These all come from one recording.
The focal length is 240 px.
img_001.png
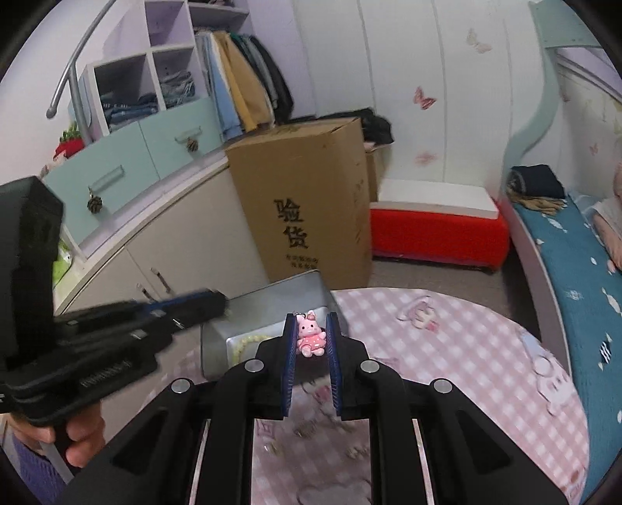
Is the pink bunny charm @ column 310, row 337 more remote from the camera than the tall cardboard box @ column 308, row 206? no
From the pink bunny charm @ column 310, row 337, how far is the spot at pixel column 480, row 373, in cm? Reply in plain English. The vector from the pink bunny charm @ column 310, row 337 to the spot at pixel column 480, row 373 has a length of 20.7 centimetres.
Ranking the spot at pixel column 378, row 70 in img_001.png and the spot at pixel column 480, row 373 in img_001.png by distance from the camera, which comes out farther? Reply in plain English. Looking at the spot at pixel column 378, row 70 in img_001.png and the spot at pixel column 480, row 373 in img_001.png, the one further back is the spot at pixel column 378, row 70 in img_001.png.
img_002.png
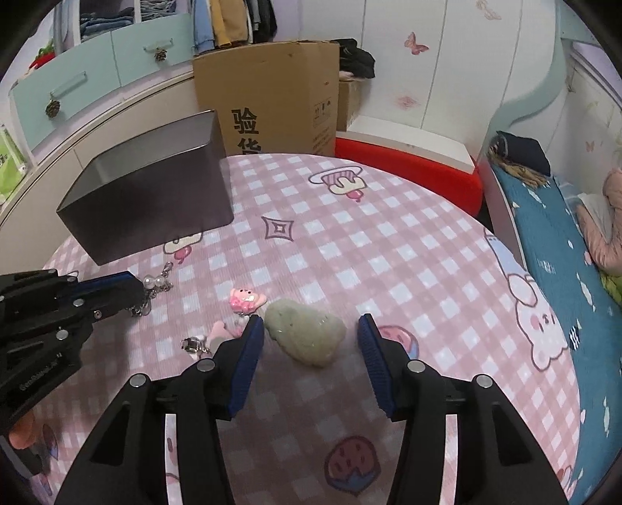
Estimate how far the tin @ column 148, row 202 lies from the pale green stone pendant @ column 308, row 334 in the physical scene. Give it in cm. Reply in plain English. Straight-line distance, the pale green stone pendant @ column 308, row 334 to the tin @ column 148, row 202: 13.7 centimetres.
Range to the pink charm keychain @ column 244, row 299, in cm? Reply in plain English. From the lens, the pink charm keychain @ column 244, row 299 is about 13.3 centimetres away.
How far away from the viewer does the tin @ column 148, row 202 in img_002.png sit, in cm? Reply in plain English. The camera sees the tin @ column 148, row 202 in img_002.png at a depth of 13.6 centimetres.
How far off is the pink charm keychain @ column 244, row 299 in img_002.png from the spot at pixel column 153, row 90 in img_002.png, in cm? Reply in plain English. distance from the spot at pixel column 153, row 90 in img_002.png to the pink charm keychain @ column 244, row 299 in img_002.png is roughly 83.5 centimetres
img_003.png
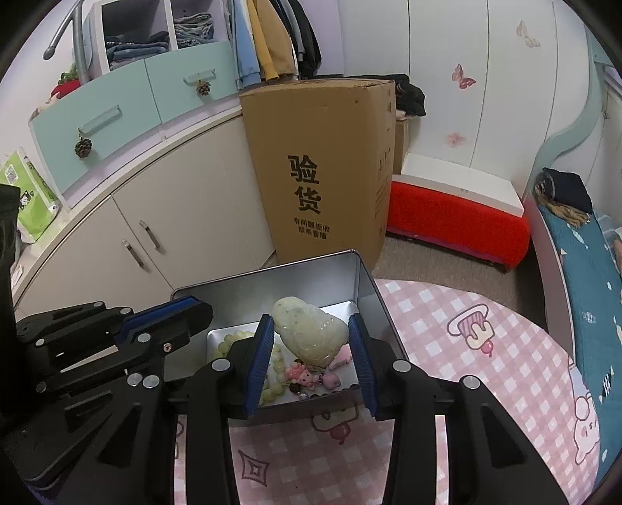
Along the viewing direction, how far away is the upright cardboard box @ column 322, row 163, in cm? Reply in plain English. The distance from the camera to the upright cardboard box @ column 322, row 163 is 69.1 centimetres.
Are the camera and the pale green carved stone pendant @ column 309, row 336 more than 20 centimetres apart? no
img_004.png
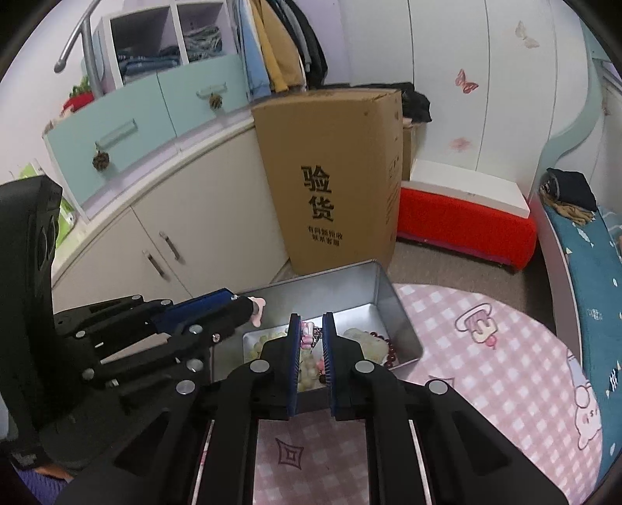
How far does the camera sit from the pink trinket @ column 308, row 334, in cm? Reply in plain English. Along the camera's viewing axis, the pink trinket @ column 308, row 334 is 23.0 centimetres out.
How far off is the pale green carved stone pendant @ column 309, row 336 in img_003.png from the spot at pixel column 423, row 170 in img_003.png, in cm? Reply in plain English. Measured in 3D, the distance from the spot at pixel column 423, row 170 in img_003.png to the pale green carved stone pendant @ column 309, row 336 in img_003.png is 114.8 centimetres.
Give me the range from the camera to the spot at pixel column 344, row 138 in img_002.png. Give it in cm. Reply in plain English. Measured from the camera, the spot at pixel column 344, row 138 in img_002.png is 102.3 centimetres away.
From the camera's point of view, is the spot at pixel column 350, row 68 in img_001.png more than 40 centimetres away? yes
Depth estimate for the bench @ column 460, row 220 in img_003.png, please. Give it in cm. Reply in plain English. Measured from the camera, the bench @ column 460, row 220 in img_003.png is 94.6 centimetres away.
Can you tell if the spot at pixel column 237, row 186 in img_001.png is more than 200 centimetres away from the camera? no
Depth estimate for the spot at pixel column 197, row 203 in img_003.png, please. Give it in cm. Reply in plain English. The camera is separated from the spot at pixel column 197, row 203 in img_003.png by 67.4 centimetres.
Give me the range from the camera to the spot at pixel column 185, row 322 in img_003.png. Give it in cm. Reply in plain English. As far as I can tell, the spot at pixel column 185, row 322 in img_003.png is 11.3 centimetres from the camera.
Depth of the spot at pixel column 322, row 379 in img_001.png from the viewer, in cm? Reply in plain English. The spot at pixel column 322, row 379 in img_001.png is at a depth of 23.4 centimetres.
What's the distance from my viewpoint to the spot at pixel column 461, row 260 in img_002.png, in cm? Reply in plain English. Along the camera's viewing axis, the spot at pixel column 461, row 260 in img_002.png is 15.5 centimetres out.
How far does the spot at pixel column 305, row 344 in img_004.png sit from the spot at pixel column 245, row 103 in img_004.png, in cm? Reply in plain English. The straight-line distance between the spot at pixel column 245, row 103 in img_004.png and the spot at pixel column 305, row 344 in img_004.png is 93.0 centimetres.
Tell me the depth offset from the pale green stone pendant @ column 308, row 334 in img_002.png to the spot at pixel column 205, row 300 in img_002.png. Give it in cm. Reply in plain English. How much farther the spot at pixel column 205, row 300 in img_002.png is than the pale green stone pendant @ column 308, row 334 in img_002.png from the camera: 2.0 centimetres.
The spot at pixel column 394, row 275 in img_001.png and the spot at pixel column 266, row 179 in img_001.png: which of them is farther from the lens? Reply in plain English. Seen from the camera, of the spot at pixel column 394, row 275 in img_001.png and the spot at pixel column 266, row 179 in img_001.png the further one is the spot at pixel column 394, row 275 in img_001.png.
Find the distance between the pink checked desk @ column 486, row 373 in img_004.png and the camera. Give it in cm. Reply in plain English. The distance from the camera to the pink checked desk @ column 486, row 373 in img_004.png is 16.4 centimetres.
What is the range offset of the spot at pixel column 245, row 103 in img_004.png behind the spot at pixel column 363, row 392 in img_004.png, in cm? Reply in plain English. Compared with the spot at pixel column 363, row 392 in img_004.png, the spot at pixel column 245, row 103 in img_004.png is farther from the lens by 70.8 centimetres.
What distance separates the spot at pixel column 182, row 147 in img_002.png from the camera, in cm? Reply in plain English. The spot at pixel column 182, row 147 in img_002.png lies at roughly 12.6 centimetres from the camera.
